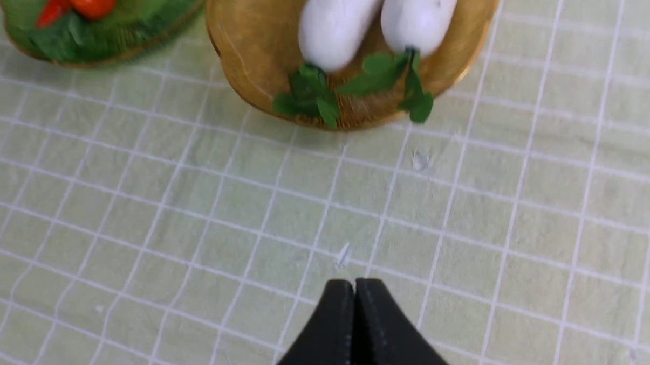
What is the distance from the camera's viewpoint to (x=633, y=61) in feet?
1.305

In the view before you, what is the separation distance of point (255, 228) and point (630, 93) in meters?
0.326

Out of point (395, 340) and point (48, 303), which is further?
point (48, 303)

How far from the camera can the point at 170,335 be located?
0.398m

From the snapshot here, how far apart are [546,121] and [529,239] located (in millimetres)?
100

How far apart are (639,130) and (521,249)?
0.134 meters

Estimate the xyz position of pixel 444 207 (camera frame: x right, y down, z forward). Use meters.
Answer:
(0.097, 0.020, 0.393)

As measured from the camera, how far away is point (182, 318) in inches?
15.79

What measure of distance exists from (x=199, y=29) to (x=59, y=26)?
0.455 feet

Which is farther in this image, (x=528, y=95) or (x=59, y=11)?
(x=59, y=11)

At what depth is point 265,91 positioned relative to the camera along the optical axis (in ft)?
1.427

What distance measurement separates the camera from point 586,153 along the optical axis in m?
0.384

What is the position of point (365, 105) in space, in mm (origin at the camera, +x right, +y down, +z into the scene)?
(34, -65, 412)

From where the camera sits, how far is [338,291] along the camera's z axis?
0.106 meters

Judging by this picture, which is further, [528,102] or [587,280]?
[528,102]

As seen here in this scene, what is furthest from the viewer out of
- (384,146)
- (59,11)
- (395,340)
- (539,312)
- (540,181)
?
(59,11)

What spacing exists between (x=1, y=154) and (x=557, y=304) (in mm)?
521

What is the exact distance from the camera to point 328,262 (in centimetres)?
39.5

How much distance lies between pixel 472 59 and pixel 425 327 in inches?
8.31

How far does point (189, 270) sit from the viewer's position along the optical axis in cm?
41.5

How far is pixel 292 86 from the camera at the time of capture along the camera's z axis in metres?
0.429

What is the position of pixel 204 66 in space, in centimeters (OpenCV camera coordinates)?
(-11.5, -11.1, 47.3)

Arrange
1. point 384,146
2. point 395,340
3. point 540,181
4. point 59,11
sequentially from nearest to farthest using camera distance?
point 395,340 < point 540,181 < point 384,146 < point 59,11
